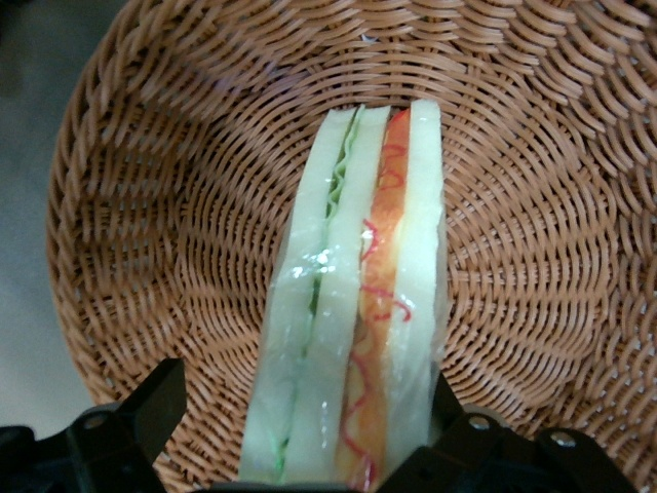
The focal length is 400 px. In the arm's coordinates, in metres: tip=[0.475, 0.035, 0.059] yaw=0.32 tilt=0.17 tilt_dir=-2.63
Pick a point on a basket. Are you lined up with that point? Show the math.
Basket: pixel (199, 103)
Spot straight below the gripper: (301, 379)
Error right in the picture ≈ -0.051 m
Error up in the picture ≈ 0.115 m
Picture right, in the arm's axes = (cos(yaw), sin(yaw)) = (cos(0.32), sin(0.32)) = (0.949, 0.315)
Picture up, in the arm's axes = (-sin(yaw), cos(yaw)) = (-0.315, 0.949)
Move = error right * picture right + error up * picture up = -0.051 * (0.949, 0.315) + 0.115 * (-0.315, 0.949) = (-0.085, 0.093) m
Target = tip + move = (0.475, 0.035) + (-0.085, 0.093) = (0.390, 0.128) m
Length of the move = sqrt((-0.085)^2 + 0.093^2) = 0.126 m
Lined up (within 0.02 m)? 0.126 >= 0.02, so no
